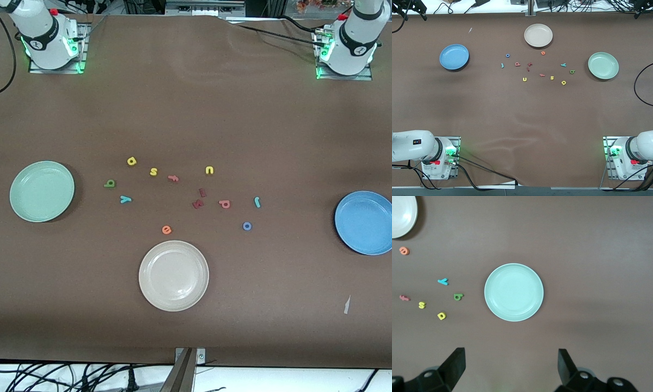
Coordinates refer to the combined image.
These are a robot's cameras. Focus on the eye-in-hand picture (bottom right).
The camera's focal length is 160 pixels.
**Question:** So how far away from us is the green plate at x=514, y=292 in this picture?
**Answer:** Approximately 547 mm

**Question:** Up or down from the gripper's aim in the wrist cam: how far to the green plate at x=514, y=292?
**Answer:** Up 22 mm

